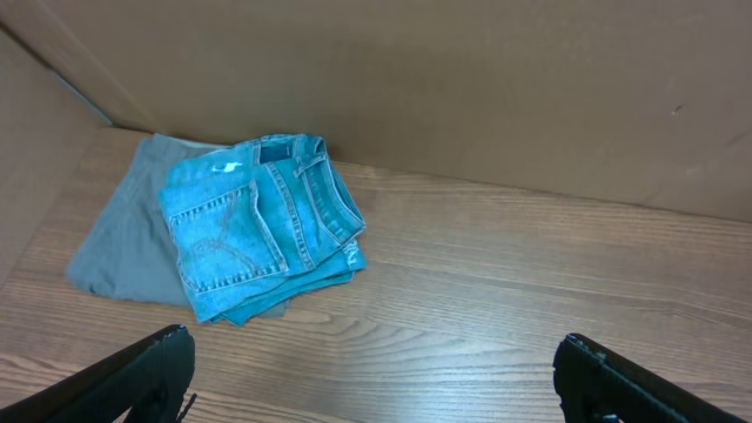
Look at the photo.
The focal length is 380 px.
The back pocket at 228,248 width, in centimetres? 12.2 centimetres
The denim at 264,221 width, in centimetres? 23.3 centimetres
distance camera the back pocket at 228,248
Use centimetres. 49.0 centimetres
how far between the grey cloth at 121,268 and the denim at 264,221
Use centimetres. 21.7 centimetres
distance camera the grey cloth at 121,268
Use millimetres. 519 millimetres
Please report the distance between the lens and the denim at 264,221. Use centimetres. 49.5 centimetres
